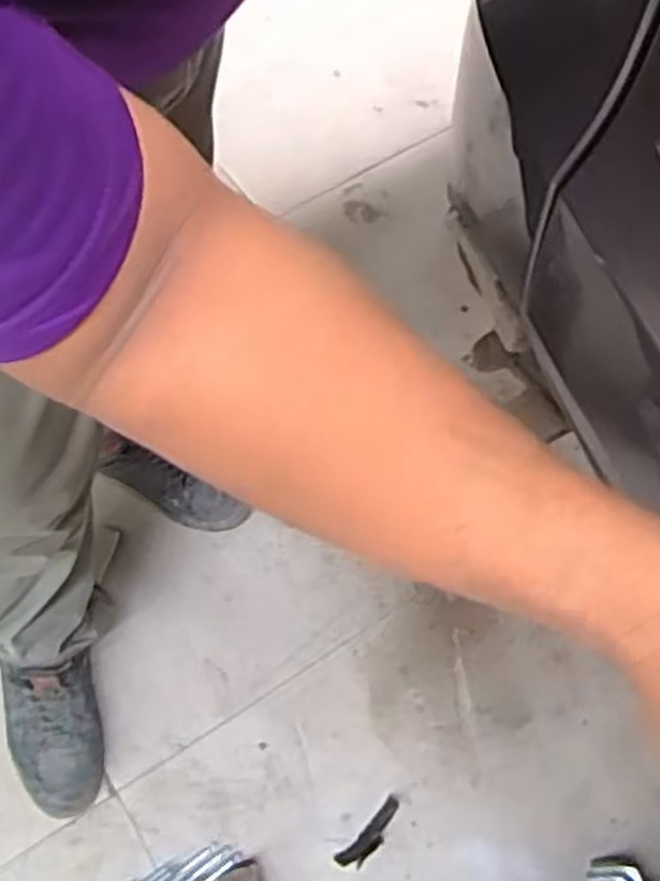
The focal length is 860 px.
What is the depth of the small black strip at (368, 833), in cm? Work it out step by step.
Endpoints: (399, 796), (337, 866)
Physical size ≈ 10.1 cm
Size in the image = √((399 - 337)² + (866 - 796)²) = 94 px
Depth = focal length · physical size / size in the image = 860 · 10.1 / 94 = 92.4 cm
